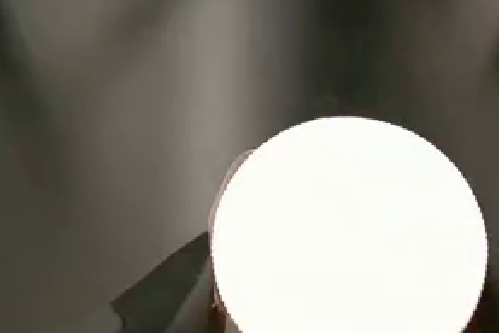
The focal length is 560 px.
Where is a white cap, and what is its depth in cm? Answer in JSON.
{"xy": [347, 243], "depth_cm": 8.9}
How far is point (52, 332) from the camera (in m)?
0.263
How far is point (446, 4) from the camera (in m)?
0.441
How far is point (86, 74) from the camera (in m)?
0.385
